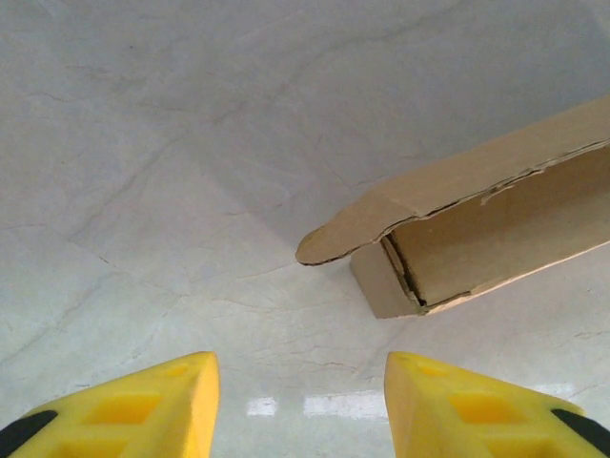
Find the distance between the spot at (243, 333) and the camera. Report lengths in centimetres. I'd estimate 30.6 cm.
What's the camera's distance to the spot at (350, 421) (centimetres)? Roughly 29.9 cm.
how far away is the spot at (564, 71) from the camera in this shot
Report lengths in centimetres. I'd say 30.9 cm.
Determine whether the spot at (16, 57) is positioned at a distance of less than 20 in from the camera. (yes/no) Yes
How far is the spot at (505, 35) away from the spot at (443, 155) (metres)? Roughly 0.116 m in a straight line.
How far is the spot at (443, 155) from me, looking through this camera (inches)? It's 12.2 in away.
